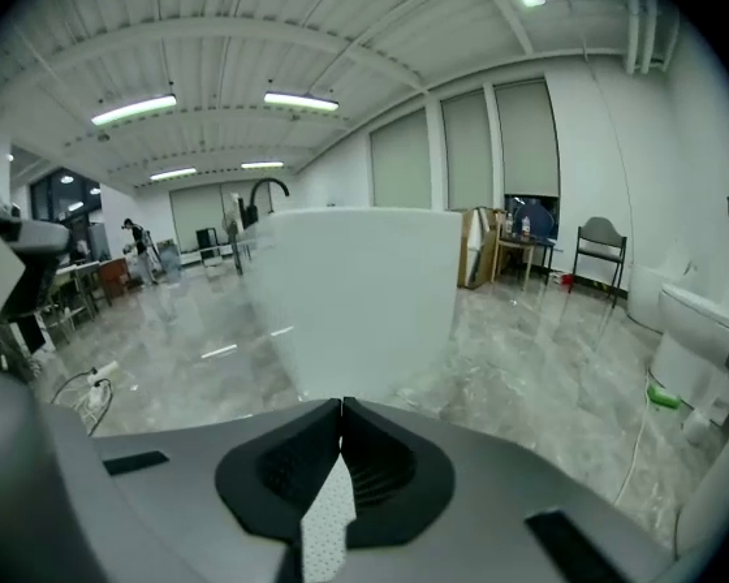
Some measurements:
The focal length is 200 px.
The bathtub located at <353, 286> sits 0.47 meters from the camera.
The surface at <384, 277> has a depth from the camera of 0.53 meters.
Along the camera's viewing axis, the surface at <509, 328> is 0.99 meters out.
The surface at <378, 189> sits 4.06 meters from the camera.
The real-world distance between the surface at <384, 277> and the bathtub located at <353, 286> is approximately 0.10 meters.
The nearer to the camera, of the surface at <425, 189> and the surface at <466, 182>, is the surface at <466, 182>.
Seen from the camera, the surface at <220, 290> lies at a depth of 1.96 meters.
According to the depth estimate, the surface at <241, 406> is 0.55 meters from the camera.
